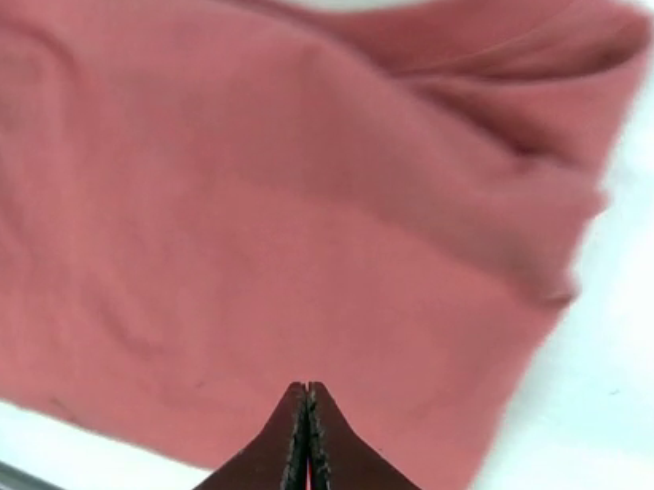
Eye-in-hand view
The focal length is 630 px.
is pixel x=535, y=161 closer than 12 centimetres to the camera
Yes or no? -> no
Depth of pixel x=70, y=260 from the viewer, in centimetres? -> about 25.3 centimetres
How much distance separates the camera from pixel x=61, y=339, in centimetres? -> about 26.6 centimetres
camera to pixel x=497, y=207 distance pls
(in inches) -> about 7.5 inches
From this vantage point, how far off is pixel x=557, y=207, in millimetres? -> about 190 millimetres
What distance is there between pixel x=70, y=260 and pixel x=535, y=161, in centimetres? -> about 18.0 centimetres
